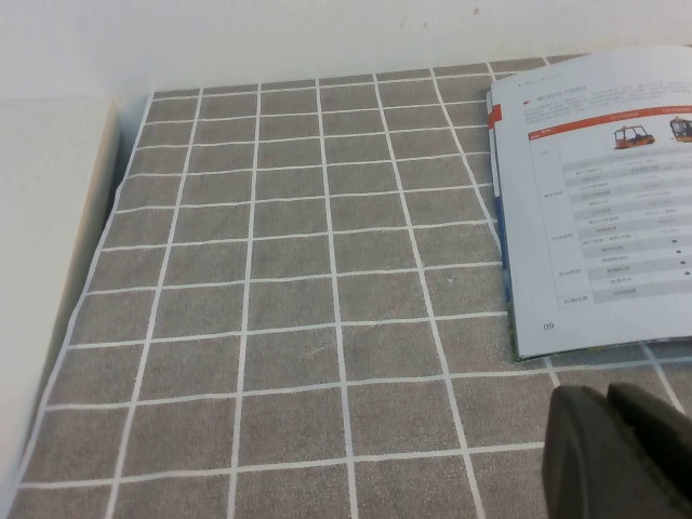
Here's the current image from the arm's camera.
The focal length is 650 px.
Question: Of the spot at [57, 317] and the spot at [381, 116], which is a longer way from the camera?
Answer: The spot at [381, 116]

Question: Of the spot at [622, 342] and the spot at [638, 132], which is a longer way from the camera?
Answer: The spot at [638, 132]

Question: Of the spot at [367, 42] and the spot at [374, 322], which is a longer way from the camera?
Answer: The spot at [367, 42]

Question: How far is the spot at [201, 225] from me, looking through this camera, in centimetres?
Answer: Roughly 40.2 cm

